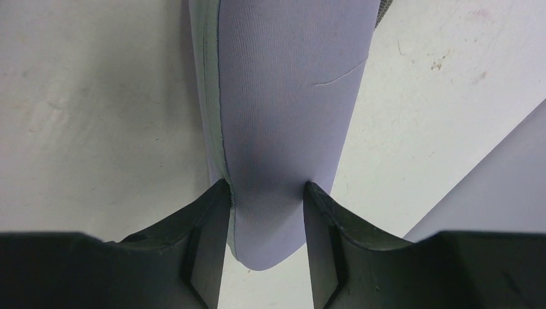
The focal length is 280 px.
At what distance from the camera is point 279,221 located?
6.06 inches

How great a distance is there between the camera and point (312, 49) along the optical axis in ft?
0.34

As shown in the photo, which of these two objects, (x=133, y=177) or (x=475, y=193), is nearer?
(x=133, y=177)

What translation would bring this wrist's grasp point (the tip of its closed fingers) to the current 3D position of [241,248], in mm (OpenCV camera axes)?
(-14, 37, 12)

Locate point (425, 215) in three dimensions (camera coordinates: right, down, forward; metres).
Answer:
(0.295, 0.118, 0.528)

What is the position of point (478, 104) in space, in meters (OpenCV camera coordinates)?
(0.252, -0.060, 0.336)

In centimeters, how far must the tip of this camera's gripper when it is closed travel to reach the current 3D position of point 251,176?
2.2

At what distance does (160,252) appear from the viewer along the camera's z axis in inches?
2.17

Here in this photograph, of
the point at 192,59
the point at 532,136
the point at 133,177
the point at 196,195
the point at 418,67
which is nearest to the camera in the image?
the point at 192,59

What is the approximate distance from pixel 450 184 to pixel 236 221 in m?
0.47

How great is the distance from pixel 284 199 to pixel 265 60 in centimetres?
7.2

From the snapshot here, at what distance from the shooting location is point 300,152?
13.1cm

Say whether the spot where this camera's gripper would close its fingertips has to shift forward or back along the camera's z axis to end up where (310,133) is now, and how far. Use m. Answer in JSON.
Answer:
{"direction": "back", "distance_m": 0.022}

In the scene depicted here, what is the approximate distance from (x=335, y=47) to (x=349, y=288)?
0.09 metres

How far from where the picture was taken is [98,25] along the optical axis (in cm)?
10.7

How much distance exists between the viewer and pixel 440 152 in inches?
14.50

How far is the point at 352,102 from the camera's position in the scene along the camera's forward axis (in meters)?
0.14

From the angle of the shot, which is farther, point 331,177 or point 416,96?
point 416,96

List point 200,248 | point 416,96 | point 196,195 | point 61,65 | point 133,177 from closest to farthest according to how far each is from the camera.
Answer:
point 200,248 → point 61,65 → point 133,177 → point 196,195 → point 416,96

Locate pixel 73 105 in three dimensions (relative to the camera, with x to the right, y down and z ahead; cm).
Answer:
(-8.5, -2.1, 11.9)

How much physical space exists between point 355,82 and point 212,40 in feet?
0.22

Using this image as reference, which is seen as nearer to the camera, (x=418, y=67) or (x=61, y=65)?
(x=61, y=65)

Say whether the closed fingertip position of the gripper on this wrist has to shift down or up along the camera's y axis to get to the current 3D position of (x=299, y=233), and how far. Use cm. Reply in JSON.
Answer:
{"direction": "down", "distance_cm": 3.0}

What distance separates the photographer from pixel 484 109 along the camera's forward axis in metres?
0.35

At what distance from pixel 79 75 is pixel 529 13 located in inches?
14.79

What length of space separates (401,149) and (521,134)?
33.4 centimetres

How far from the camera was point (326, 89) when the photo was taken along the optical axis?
0.12 metres
